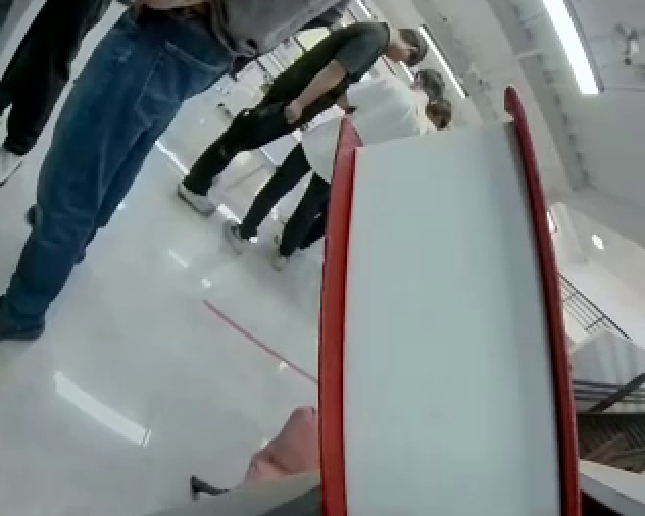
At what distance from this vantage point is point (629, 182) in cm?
189.9

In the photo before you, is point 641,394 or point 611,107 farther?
point 641,394

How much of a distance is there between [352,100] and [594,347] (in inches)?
169.66

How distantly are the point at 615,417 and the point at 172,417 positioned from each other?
644.3 centimetres

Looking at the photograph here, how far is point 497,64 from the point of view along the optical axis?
10.317 ft

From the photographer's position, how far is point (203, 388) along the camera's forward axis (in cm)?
124.9

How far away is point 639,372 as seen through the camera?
10.005ft

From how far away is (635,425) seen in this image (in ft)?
9.93

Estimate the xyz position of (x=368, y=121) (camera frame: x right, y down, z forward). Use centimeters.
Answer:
(21.4, -76.0, 169.8)

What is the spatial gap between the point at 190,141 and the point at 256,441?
2236 mm

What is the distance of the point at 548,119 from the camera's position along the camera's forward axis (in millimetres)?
2562

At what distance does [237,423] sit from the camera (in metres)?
1.24

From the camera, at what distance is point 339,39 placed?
5.134 ft

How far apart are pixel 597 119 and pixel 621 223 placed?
1.05 m

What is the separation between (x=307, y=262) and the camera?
9.337 feet

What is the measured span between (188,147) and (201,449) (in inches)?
83.71

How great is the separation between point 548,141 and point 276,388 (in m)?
3.60

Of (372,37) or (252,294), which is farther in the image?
(252,294)

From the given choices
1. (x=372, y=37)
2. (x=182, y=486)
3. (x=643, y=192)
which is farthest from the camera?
(x=643, y=192)

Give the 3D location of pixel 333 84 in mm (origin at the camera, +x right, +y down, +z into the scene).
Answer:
(9, -900, 1599)

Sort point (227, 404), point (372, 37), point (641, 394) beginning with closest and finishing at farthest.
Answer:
point (227, 404) → point (372, 37) → point (641, 394)

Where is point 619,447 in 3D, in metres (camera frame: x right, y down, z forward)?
(3.095, 2.083, 1.870)

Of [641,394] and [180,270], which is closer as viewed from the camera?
[180,270]
